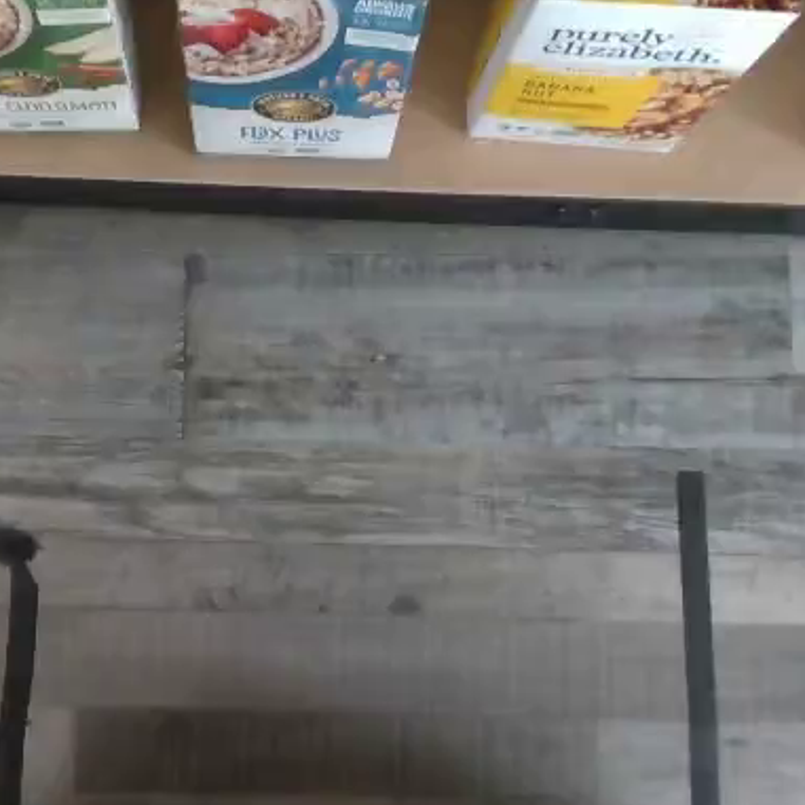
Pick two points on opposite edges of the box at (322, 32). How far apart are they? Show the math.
Physical size ≈ 12.3 cm
Edges: (180, 32), (419, 32)
Apparent size = 419 − 180 = 239 px
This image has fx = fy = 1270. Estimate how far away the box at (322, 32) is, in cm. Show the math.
Distance from the camera = focal length × physical size ÷ apparent size = 1270 × 12.3 ÷ 239 = 65.4 cm
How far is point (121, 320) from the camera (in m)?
0.890
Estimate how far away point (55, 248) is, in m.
0.896
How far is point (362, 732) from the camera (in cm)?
85.6
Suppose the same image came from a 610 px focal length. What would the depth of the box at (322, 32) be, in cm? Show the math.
Distance from the camera = focal length × physical size ÷ apparent size = 610 × 12.3 ÷ 239 = 31.4 cm
